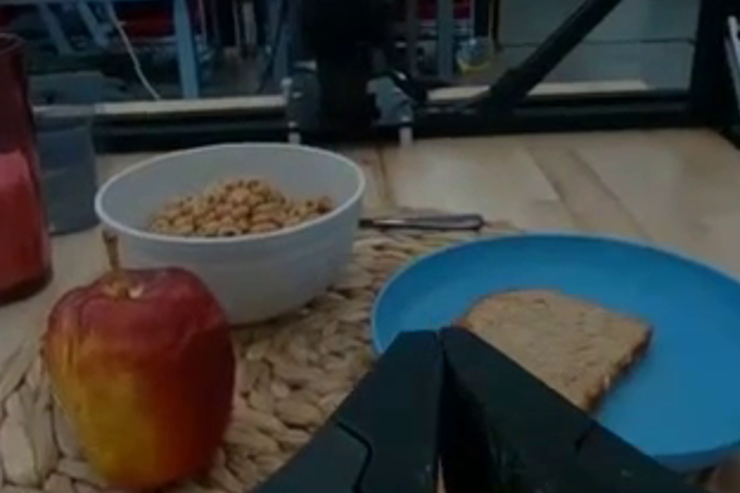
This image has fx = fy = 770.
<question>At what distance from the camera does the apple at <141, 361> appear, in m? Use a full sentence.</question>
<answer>The estimated depth of the apple at <141, 361> from the camera is 0.284 m.</answer>
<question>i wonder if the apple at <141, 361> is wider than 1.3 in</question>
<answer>Yes</answer>
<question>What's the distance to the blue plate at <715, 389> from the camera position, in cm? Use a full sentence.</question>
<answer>The depth of the blue plate at <715, 389> is 35.8 cm.</answer>
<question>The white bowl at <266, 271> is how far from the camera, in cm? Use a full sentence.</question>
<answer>From the viewpoint of this photo, the white bowl at <266, 271> is 37.8 cm away.</answer>
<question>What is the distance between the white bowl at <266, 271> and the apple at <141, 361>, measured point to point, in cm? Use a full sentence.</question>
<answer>The white bowl at <266, 271> and the apple at <141, 361> are 10.4 cm apart.</answer>
